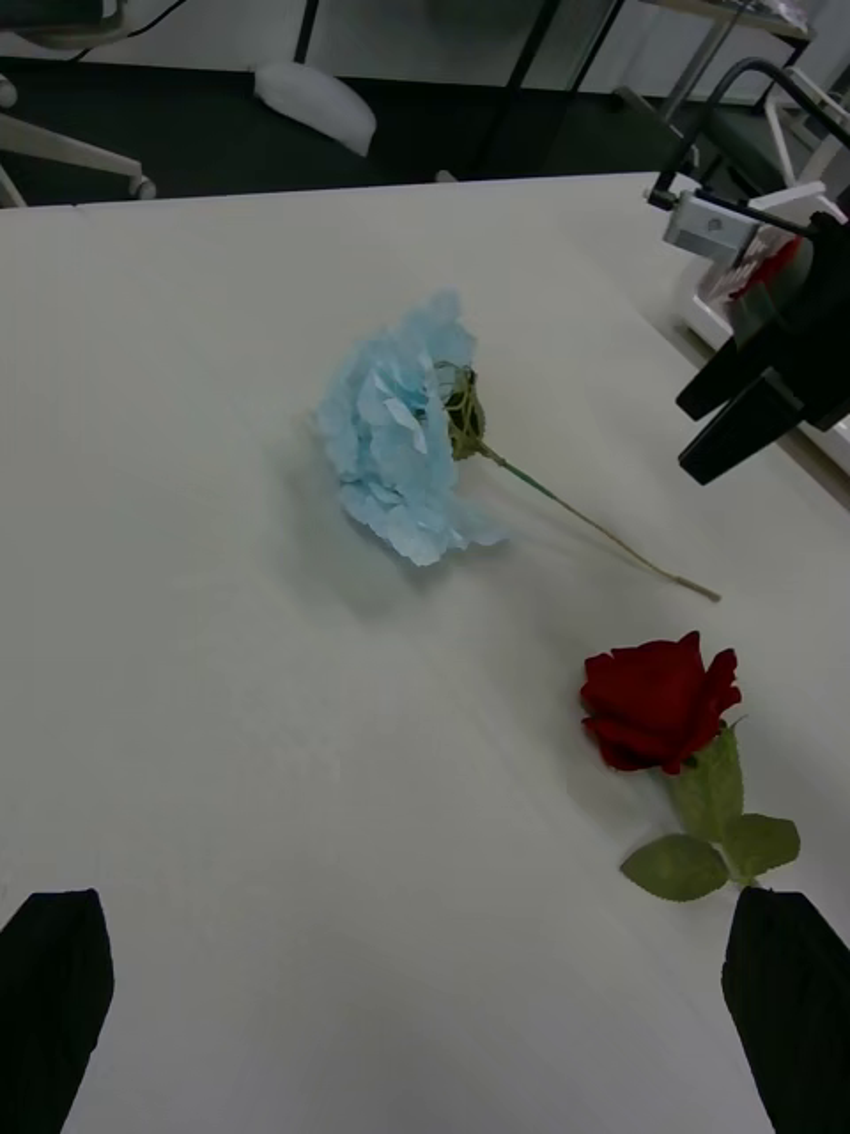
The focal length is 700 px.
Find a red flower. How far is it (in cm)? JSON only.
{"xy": [645, 706], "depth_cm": 35.6}
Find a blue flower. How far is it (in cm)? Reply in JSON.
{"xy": [385, 427], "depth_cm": 36.3}
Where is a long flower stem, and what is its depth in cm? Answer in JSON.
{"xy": [486, 450], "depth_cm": 46.4}
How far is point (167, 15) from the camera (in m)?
1.790
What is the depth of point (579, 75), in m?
3.108
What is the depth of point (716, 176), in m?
3.096
